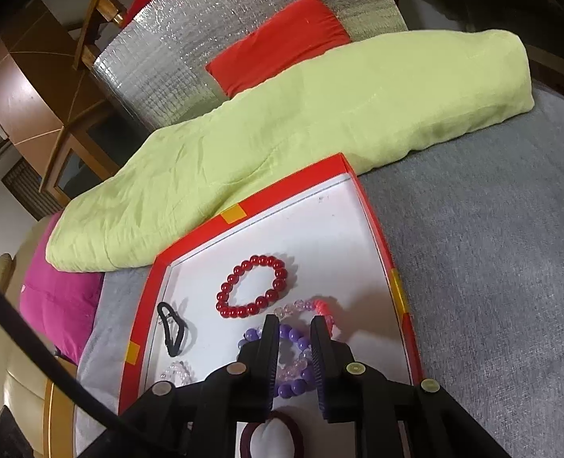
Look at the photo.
1. I'd like to know the distance between the spot at column 143, row 149 and the spot at column 173, row 134. (Unit: mm) Just the number.
126
2. What's the depth to the spot at column 120, row 285 (mm)? Just the number.
381
3. Which is the closer of the two, the spot at column 359, row 228 or the spot at column 173, row 134?
spot at column 359, row 228
4. The spot at column 268, row 296 is how far from the camera (mm)? Just the number.
171
5. Camera-to-spot at column 324, row 249 range (mm)? Just the number.
181
6. Please report the distance between the lens and the spot at column 360, row 121. (Unit: mm) Just the number.
204
